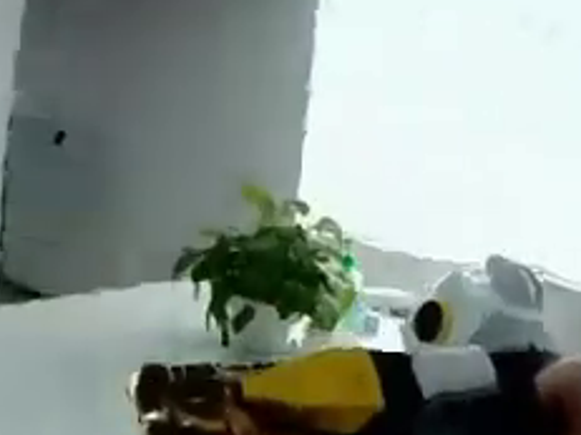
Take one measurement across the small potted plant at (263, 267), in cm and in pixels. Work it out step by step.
True span ~ 31.0 cm
Edges: (228, 231), (327, 331)
Span in the image = sqrt((327 - 228)**2 + (331 - 231)**2) = 141 px
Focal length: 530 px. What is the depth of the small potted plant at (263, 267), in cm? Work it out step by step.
Depth = focal length * true span / span in the image = 530 * 31.0 / 141 = 116.5 cm
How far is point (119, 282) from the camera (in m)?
3.333
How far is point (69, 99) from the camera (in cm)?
353.8
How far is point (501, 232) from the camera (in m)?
2.237
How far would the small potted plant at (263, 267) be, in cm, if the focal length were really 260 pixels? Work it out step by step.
Depth = focal length * true span / span in the image = 260 * 31.0 / 141 = 57.2 cm
